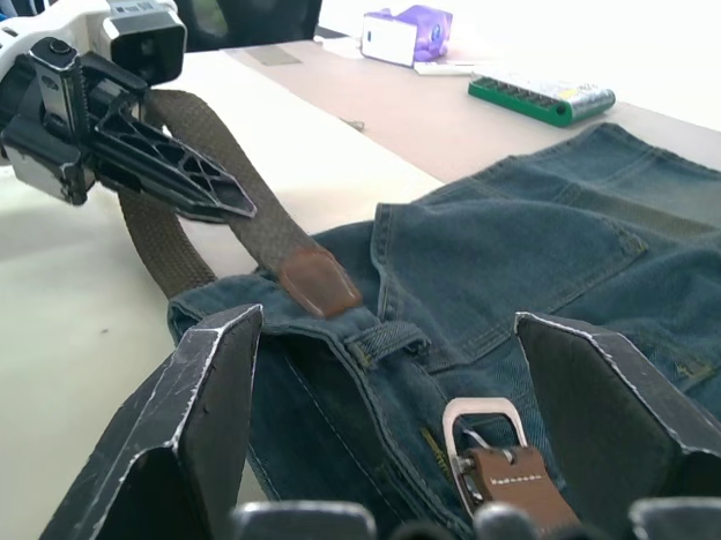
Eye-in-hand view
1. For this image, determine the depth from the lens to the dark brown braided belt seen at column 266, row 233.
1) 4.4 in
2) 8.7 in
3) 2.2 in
2
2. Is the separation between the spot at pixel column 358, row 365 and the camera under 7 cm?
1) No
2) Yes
1
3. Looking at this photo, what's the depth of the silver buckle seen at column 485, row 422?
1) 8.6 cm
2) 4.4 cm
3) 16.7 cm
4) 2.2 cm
3
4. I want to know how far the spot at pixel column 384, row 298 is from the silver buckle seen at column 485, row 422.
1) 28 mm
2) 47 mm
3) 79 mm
3
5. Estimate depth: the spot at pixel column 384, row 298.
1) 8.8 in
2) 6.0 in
1
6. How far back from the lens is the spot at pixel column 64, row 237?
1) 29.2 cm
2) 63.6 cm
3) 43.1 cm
1
